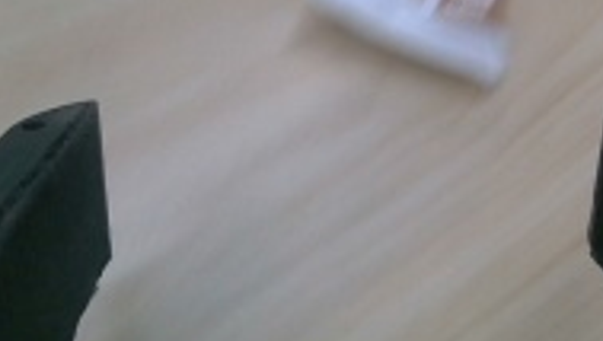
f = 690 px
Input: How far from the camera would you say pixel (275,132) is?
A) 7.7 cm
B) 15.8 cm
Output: B)
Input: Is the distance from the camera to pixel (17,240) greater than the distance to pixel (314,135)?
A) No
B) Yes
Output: A)
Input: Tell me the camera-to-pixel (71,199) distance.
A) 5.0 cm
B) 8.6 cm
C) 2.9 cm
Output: B)
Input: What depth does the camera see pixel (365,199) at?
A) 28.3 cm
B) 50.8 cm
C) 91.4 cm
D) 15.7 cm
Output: D)
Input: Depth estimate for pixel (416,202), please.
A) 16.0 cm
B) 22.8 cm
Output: A)
